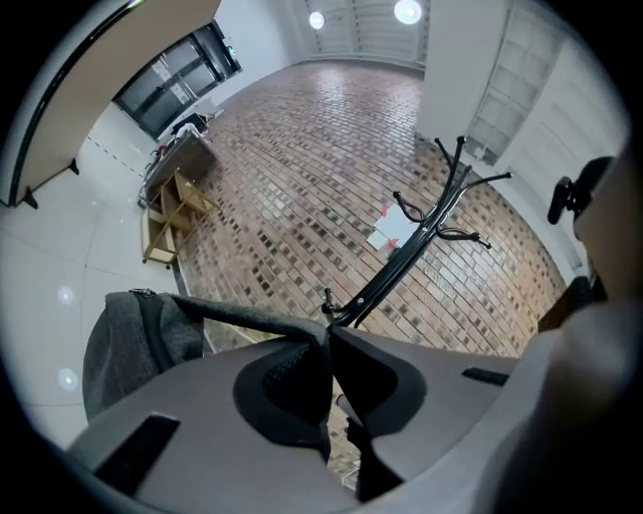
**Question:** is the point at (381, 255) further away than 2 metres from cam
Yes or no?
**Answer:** no

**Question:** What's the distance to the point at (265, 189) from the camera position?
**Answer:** 111 centimetres

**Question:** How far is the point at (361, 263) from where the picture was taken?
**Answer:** 81 centimetres

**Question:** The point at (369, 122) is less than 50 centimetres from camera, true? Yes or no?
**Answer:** no

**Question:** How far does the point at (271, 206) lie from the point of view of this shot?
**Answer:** 104 centimetres

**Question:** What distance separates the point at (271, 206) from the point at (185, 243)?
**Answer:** 99 centimetres

